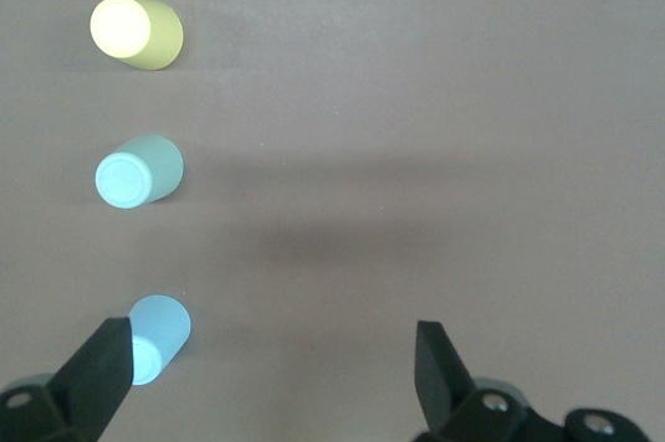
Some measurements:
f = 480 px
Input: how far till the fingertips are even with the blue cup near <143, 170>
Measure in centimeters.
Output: 30.6 cm
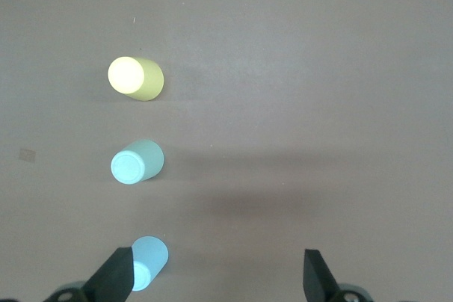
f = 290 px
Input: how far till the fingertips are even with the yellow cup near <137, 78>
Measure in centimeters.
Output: 30.1 cm
